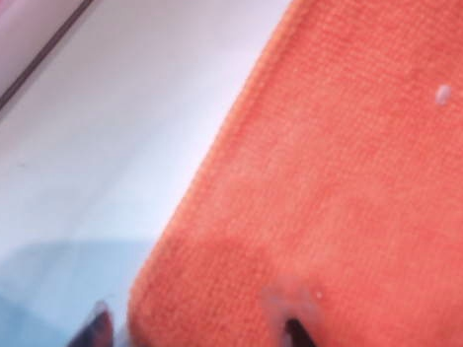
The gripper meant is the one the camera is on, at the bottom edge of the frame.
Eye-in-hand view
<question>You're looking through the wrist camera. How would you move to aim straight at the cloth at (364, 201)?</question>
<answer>4.2 cm right and 1.0 cm up to line up with the cloth at (364, 201).</answer>
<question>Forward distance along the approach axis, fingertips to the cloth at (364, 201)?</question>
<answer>Approx. 3.3 cm.</answer>
